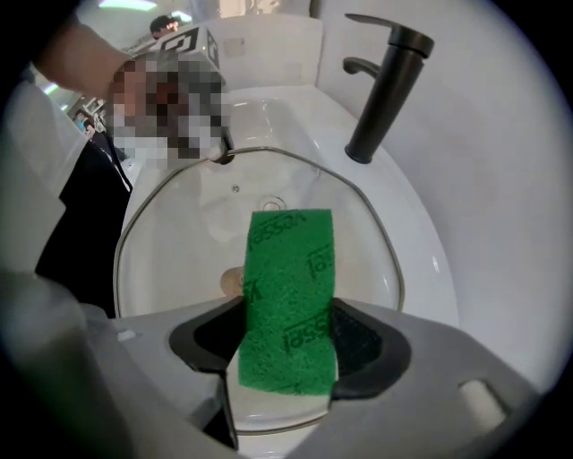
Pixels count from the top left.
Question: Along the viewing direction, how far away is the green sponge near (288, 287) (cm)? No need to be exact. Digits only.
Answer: 11

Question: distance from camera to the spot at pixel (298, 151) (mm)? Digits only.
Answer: 252

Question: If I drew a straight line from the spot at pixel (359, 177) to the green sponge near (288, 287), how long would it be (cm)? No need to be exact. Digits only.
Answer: 16

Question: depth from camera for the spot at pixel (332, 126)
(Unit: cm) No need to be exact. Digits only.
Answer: 21

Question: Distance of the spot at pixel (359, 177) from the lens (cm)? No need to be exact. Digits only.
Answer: 17

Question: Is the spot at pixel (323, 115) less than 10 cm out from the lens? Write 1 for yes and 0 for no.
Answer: 0

